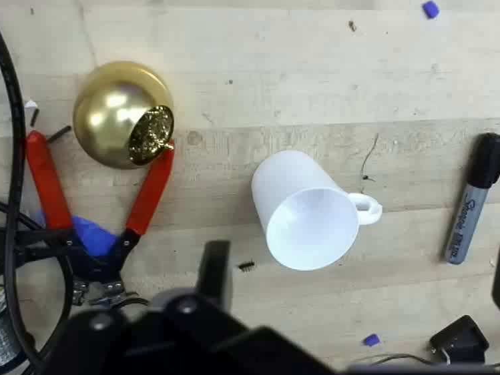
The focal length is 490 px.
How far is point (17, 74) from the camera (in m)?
0.352
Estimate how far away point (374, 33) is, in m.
0.394
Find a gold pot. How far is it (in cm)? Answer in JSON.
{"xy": [123, 121], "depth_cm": 31.4}
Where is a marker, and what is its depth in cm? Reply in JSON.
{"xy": [488, 155], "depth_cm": 45.1}
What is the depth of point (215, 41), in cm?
37.0
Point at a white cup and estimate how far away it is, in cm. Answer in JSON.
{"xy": [313, 215], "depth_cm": 36.4}
